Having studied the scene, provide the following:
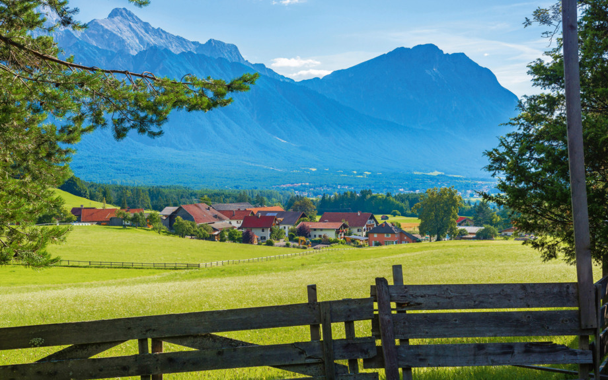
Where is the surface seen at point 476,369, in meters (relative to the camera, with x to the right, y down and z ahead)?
(3.51, 3.64, 8.83)

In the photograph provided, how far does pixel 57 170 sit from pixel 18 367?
681cm

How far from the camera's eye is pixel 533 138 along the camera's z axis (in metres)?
15.6

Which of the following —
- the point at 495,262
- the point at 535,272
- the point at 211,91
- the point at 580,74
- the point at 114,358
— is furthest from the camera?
the point at 495,262

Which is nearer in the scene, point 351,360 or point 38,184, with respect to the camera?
point 351,360

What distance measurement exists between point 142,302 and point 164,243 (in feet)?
200

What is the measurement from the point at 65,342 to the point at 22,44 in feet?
24.0

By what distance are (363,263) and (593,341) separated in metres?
36.3

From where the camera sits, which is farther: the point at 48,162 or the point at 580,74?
the point at 580,74

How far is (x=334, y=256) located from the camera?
5756cm

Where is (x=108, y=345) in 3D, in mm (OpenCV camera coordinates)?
(-2883, 2293, 6414)

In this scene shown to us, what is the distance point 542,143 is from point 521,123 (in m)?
3.12

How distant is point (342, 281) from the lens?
28.4 metres

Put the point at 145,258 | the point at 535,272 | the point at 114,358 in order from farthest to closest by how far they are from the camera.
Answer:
the point at 145,258 → the point at 535,272 → the point at 114,358

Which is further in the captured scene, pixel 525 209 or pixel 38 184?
pixel 525 209

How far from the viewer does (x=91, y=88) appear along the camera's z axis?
33.5 feet

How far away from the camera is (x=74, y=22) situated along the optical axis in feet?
36.4

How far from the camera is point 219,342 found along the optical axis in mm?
6598

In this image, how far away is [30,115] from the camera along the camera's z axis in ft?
34.1

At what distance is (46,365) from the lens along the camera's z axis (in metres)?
6.30

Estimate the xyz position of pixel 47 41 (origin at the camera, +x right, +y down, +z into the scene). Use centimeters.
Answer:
(-685, -397, 1159)

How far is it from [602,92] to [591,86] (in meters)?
1.31

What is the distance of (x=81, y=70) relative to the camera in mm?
10648
